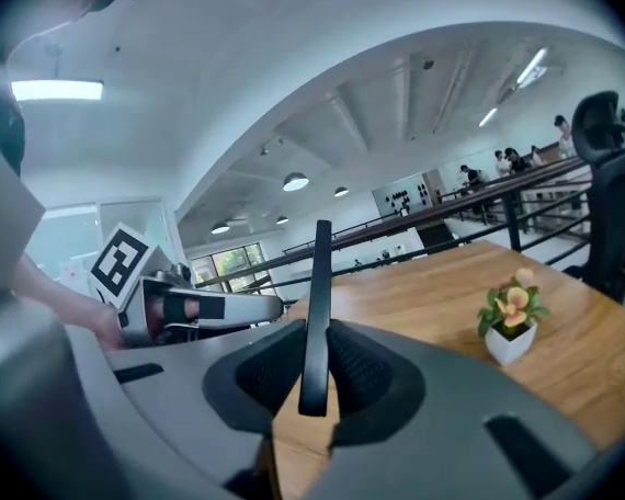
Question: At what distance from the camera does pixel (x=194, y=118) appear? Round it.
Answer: 1.5 m

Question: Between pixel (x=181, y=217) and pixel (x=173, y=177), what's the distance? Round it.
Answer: 0.6 m

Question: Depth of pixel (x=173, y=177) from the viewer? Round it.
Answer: 1.9 m

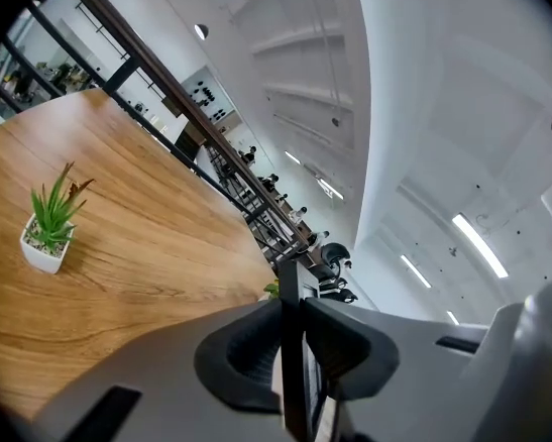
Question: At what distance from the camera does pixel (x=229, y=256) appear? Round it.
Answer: 0.5 m

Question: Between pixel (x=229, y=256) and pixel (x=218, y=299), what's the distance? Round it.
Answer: 0.2 m

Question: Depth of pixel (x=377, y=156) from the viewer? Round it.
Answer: 1.6 m

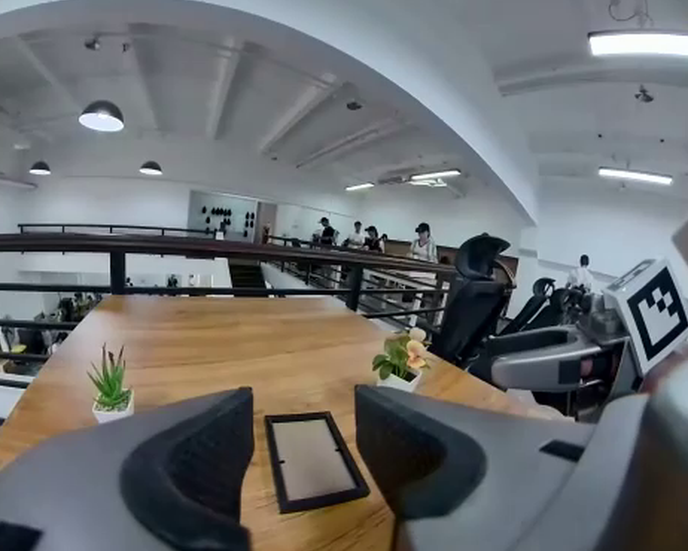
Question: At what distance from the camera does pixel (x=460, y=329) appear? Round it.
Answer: 0.8 m

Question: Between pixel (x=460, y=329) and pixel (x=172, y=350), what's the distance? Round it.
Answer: 0.9 m

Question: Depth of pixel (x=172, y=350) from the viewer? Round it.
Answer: 0.4 m

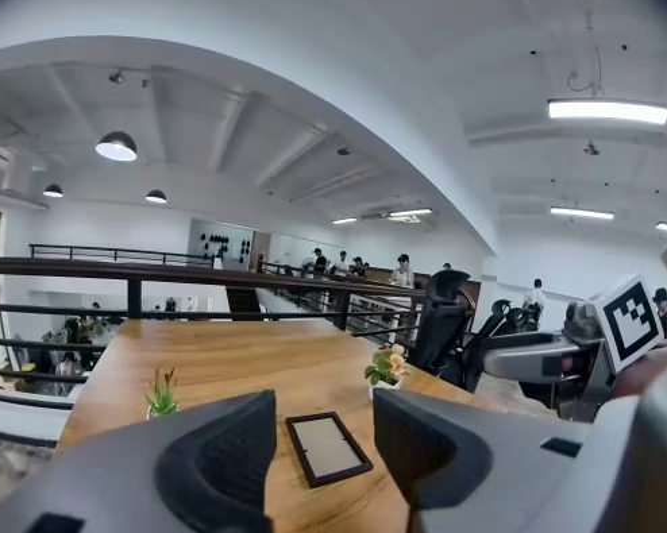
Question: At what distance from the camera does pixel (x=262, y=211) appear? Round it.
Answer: 5.6 m

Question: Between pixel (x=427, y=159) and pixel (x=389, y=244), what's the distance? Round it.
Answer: 4.0 m

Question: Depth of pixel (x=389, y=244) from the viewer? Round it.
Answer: 5.8 m

